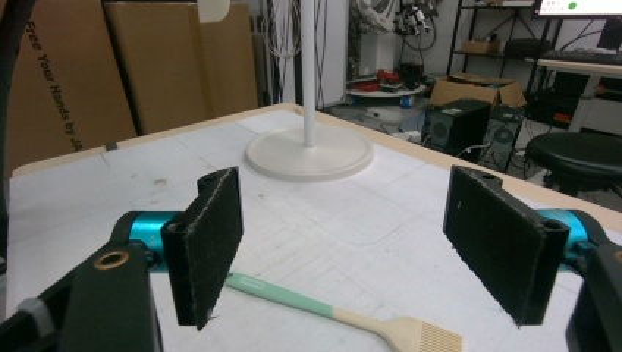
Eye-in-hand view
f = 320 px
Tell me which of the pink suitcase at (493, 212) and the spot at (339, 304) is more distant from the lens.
I don't see the pink suitcase anywhere in the frame.
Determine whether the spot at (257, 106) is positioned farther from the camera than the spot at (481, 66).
no
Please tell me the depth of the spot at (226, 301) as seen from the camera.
0.269 meters
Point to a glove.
There isn't a glove in this view.
